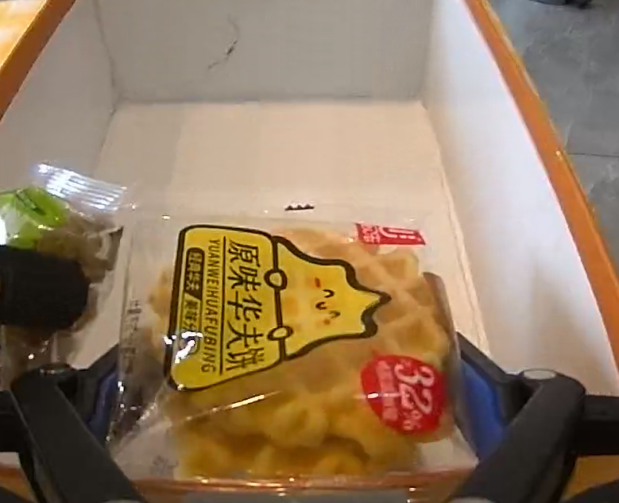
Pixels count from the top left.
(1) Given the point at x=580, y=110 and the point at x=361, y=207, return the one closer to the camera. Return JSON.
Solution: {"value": "point at x=361, y=207"}
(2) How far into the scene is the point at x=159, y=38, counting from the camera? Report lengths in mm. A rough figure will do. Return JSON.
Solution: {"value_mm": 333}
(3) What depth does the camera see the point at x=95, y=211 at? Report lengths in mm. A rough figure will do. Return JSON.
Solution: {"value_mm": 155}
